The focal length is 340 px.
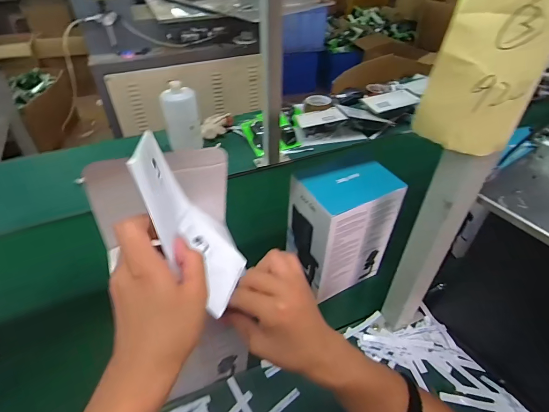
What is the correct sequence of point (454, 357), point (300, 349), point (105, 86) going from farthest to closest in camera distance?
point (105, 86), point (454, 357), point (300, 349)

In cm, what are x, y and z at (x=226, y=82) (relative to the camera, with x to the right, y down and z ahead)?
(-27.3, -71.2, 194.5)

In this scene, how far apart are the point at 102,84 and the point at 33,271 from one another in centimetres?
125.4

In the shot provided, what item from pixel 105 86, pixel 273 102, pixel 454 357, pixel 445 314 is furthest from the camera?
pixel 105 86

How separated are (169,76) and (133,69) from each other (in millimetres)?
187

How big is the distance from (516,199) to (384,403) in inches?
11.01

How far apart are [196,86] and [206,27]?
1.056 ft

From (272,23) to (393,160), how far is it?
0.414 metres

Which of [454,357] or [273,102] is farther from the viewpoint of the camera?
[273,102]

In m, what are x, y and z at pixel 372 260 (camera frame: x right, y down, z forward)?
(0.186, 0.104, 0.643)

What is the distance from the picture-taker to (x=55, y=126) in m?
2.206

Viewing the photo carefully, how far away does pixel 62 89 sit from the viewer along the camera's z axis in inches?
86.15

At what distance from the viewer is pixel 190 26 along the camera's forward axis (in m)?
1.883

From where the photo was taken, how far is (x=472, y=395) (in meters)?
0.515

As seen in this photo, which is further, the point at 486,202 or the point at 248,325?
the point at 486,202

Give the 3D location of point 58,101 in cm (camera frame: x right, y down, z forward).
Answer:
(-138.5, -67.2, 217.2)

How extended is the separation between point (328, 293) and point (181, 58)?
5.756 feet

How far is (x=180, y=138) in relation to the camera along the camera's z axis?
3.247ft

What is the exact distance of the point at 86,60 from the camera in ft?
5.891

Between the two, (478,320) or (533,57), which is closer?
(533,57)

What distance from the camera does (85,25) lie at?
1683 mm

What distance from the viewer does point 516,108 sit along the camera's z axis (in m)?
0.313

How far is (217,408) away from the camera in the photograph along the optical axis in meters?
0.500
